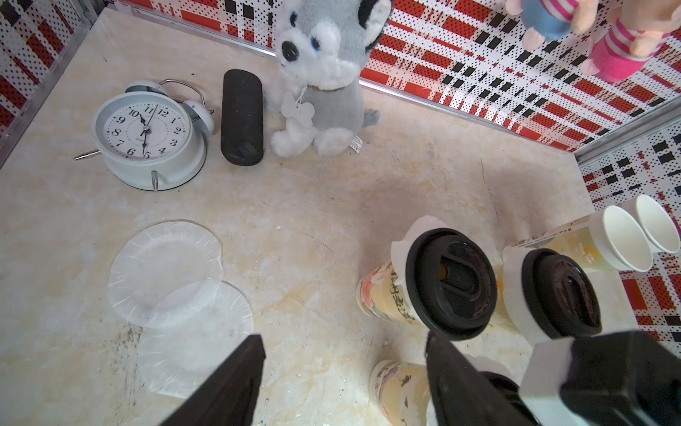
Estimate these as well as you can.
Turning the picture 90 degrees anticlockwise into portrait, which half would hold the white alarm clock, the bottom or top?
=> Bottom.
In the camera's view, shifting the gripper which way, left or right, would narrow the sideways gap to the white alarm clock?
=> Left.
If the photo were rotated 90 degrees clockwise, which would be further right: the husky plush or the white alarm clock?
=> The husky plush.
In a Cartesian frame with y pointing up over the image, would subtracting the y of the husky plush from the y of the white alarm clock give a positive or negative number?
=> Negative.
